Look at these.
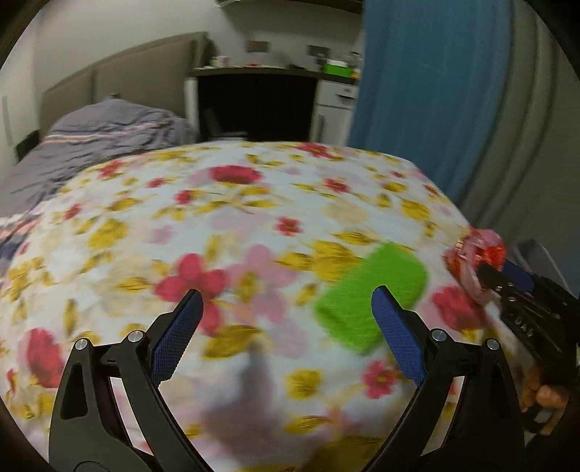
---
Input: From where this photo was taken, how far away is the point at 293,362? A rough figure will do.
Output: 14 centimeters.
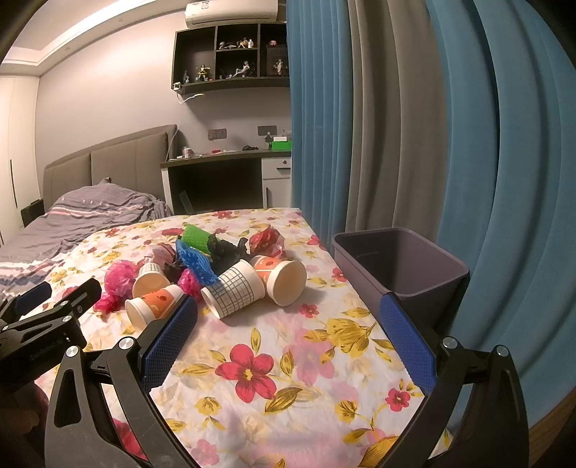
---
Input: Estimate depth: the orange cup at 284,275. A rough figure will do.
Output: 31 centimeters.
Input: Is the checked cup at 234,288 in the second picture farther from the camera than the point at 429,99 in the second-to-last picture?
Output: No.
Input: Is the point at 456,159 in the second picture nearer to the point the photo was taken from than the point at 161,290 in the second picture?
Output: No.
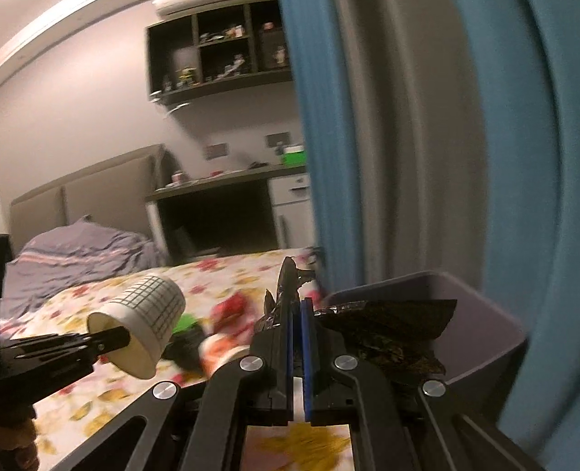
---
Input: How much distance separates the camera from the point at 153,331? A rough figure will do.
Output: 18 centimeters.
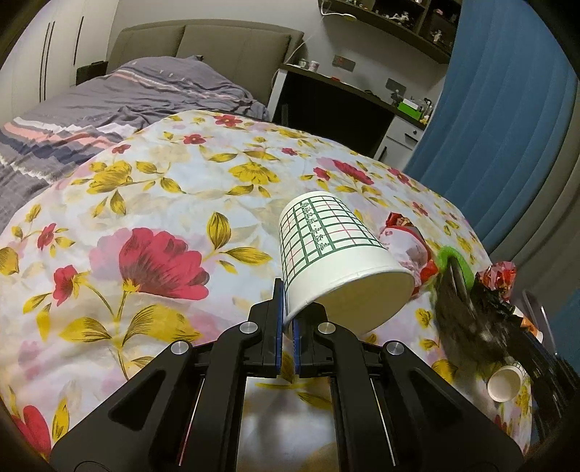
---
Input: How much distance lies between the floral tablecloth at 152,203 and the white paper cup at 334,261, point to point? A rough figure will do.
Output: 18 centimeters.
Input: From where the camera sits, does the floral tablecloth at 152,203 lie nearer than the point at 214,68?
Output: Yes.
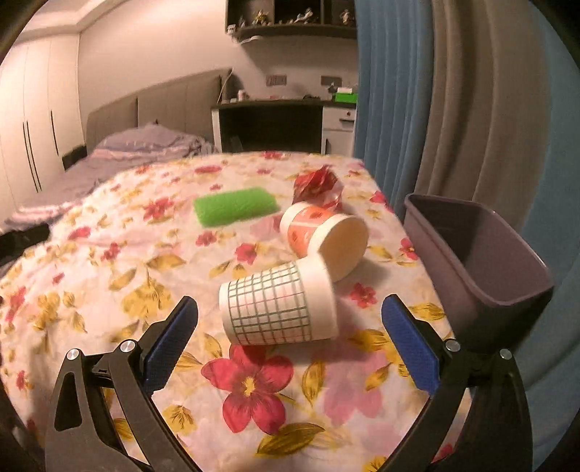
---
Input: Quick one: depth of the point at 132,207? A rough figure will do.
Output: 37 centimeters.
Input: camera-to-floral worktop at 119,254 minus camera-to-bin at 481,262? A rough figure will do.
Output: -7 centimeters.
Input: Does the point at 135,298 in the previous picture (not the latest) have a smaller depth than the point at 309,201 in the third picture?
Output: Yes.
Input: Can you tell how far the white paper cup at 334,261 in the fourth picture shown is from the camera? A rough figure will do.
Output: 8 centimeters.
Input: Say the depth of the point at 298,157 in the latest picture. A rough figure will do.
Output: 59 centimeters.
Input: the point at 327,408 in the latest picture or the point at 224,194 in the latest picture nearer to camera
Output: The point at 327,408 in the latest picture.
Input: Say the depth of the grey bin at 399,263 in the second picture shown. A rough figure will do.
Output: 53 centimeters.
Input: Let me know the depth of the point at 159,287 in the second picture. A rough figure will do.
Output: 29 centimeters.
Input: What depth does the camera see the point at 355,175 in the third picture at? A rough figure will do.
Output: 60 centimeters.
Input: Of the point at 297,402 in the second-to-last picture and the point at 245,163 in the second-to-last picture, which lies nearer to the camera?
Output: The point at 297,402 in the second-to-last picture.
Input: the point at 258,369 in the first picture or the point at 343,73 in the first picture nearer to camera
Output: The point at 258,369 in the first picture.
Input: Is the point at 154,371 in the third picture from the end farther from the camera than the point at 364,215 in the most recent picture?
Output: No.
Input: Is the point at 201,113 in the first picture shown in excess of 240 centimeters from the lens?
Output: No.
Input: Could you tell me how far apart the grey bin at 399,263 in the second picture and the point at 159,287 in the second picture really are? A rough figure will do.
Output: 54 centimeters.
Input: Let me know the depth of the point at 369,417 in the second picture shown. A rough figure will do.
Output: 16 centimeters.
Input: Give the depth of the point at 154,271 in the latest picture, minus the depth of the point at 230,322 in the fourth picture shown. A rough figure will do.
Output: 10 centimeters.
